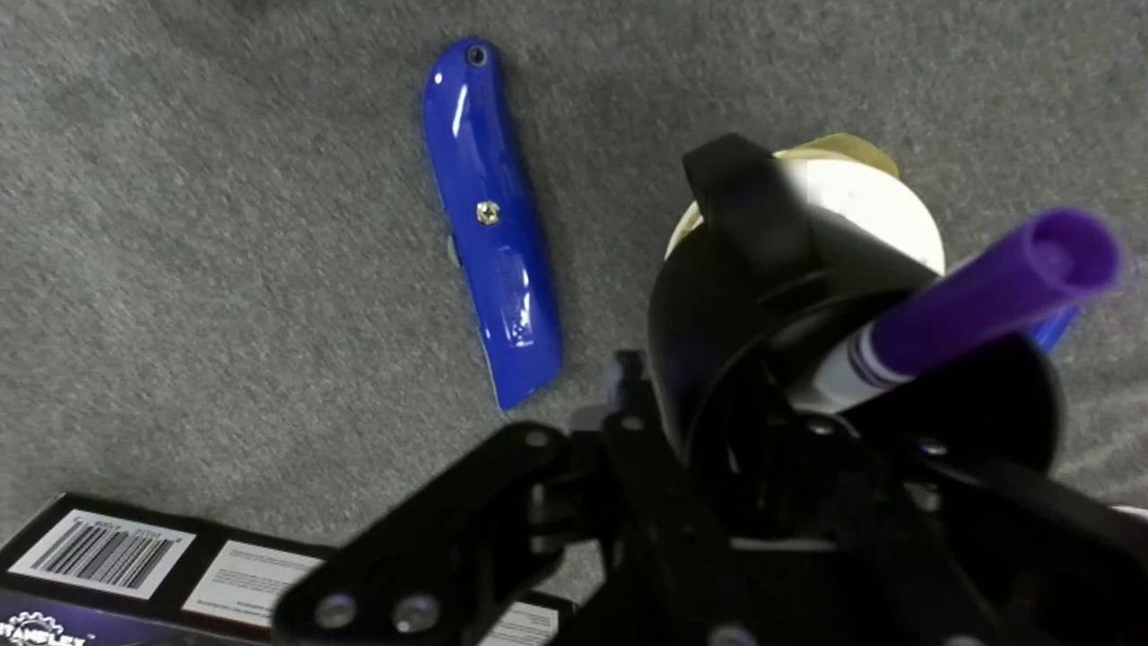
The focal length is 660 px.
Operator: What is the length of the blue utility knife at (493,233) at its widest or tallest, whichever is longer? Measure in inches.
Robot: Around 5.4 in long.
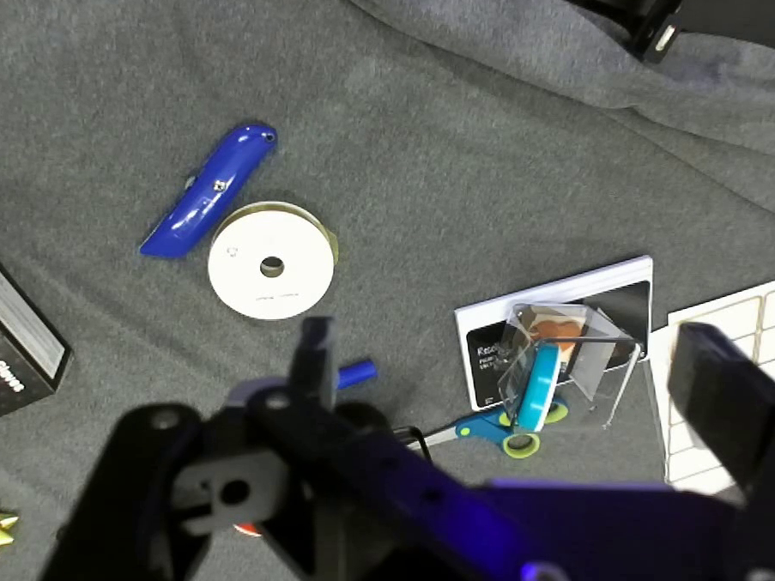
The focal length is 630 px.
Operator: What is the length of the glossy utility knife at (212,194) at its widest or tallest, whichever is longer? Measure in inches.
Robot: Around 5.3 in long.
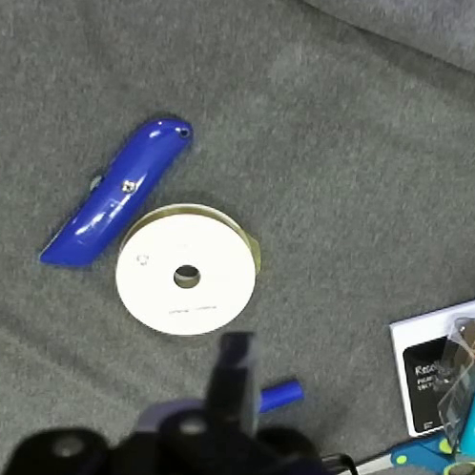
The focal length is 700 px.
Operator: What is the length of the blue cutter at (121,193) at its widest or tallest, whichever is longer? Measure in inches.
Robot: Around 5.4 in long.
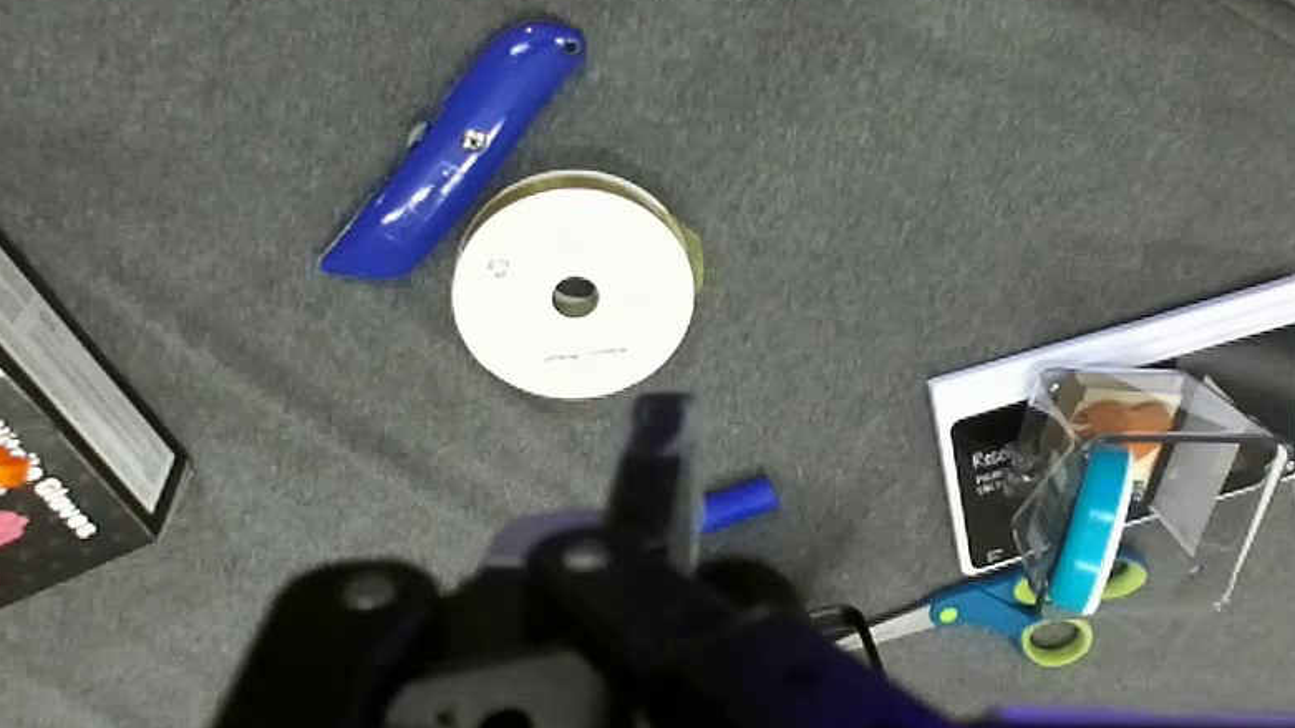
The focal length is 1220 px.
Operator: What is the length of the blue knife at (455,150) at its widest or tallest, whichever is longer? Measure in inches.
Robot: Around 5.4 in long.
